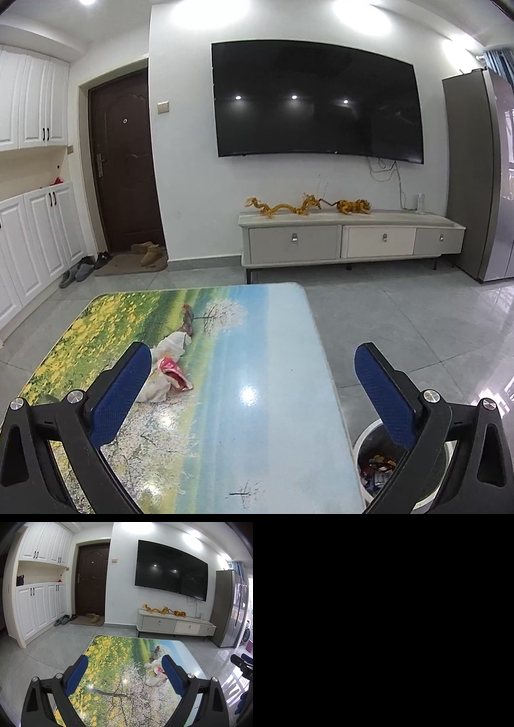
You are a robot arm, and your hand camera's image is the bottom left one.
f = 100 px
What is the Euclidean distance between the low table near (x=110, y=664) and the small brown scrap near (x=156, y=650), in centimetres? Roughly 22cm in a straight line.
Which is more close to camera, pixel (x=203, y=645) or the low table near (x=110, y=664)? The low table near (x=110, y=664) sits closer.
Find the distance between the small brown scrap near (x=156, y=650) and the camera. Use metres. The small brown scrap near (x=156, y=650) sits about 0.44m away.
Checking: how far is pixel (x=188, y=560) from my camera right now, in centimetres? Roughly 119cm.
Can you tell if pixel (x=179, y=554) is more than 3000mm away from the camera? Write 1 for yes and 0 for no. 0
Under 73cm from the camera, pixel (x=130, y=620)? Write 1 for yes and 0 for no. 0
